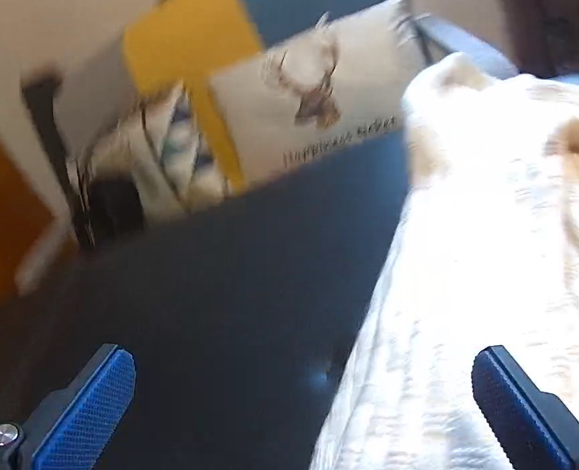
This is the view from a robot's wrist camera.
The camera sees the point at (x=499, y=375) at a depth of 9.0 centimetres.
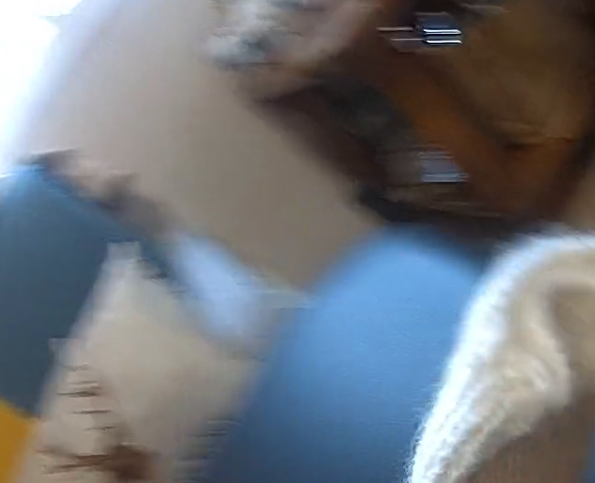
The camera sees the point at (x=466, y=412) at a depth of 11.6 centimetres.
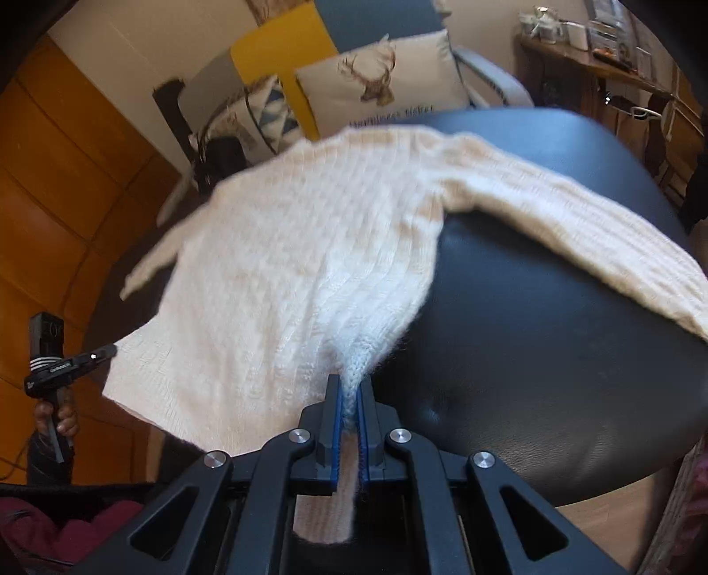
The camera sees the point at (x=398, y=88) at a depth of 59.0 centimetres.
